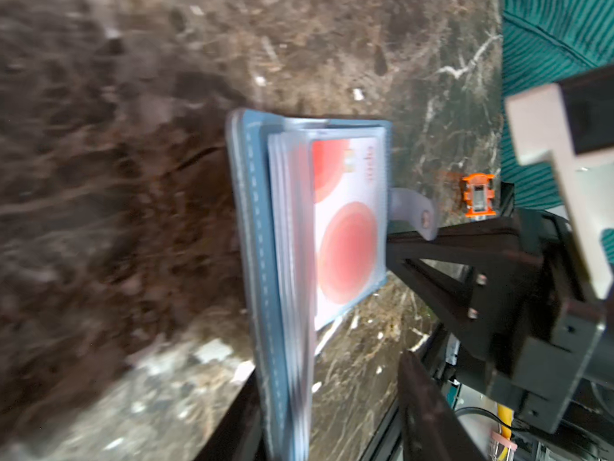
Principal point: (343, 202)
(1) What is the vector from the point where the gripper's fingertips close together to the red-pink circle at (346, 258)? Camera axes: x right, y up, z forward. Unit: inches.
Solution: (0.3, 0.7, 2.8)
(2) Vector, fingertips to the small orange toy car, camera axes x right, y up, z forward, inches.
Solution: (5.8, 2.4, 8.5)
